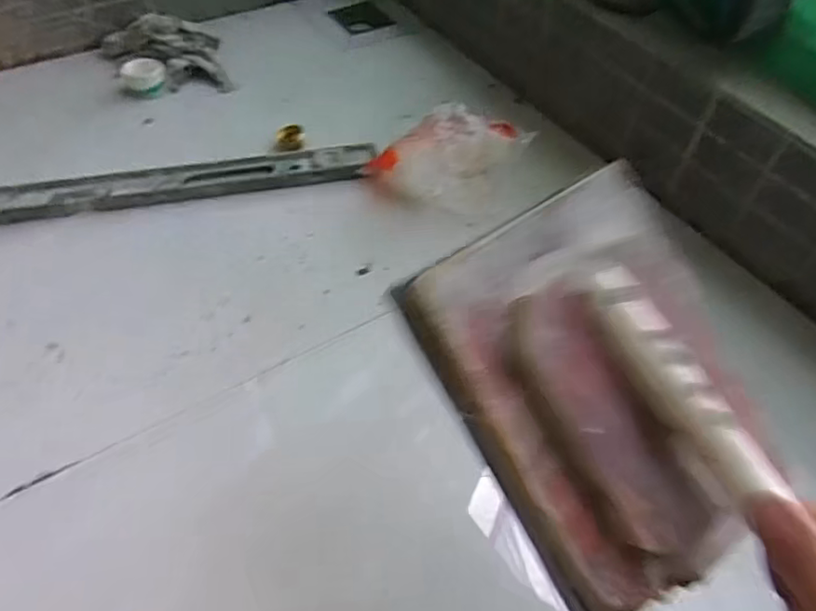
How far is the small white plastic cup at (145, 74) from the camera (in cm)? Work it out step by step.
Edge pixels: (118, 76), (166, 76)
Actual size: about 7.6 cm
Apparent size = 166 - 118 = 48 px
Focal length: about 620 px
Depth = focal length * actual size / apparent size = 620 * 7.6 / 48 = 98.2 cm
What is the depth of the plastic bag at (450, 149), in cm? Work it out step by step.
Edge pixels: (365, 168), (535, 134)
Actual size: about 23.2 cm
Apparent size = sqrt((535 - 365)^2 + (168 - 134)^2) = 173 px
Depth = focal length * actual size / apparent size = 620 * 23.2 / 173 = 83.1 cm
